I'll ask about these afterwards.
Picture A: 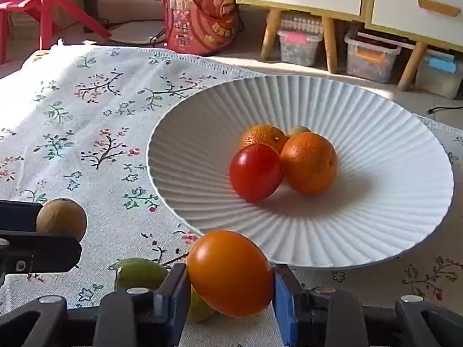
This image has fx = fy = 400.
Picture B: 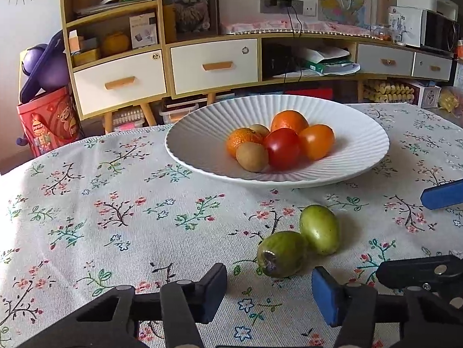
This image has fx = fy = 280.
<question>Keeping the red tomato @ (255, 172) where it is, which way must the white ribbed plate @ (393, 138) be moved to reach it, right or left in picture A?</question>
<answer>left</answer>
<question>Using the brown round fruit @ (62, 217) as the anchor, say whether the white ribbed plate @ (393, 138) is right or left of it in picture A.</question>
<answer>right</answer>
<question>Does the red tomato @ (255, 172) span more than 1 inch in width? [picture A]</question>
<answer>yes</answer>
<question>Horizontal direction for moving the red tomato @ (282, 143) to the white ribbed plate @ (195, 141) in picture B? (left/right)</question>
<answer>left</answer>
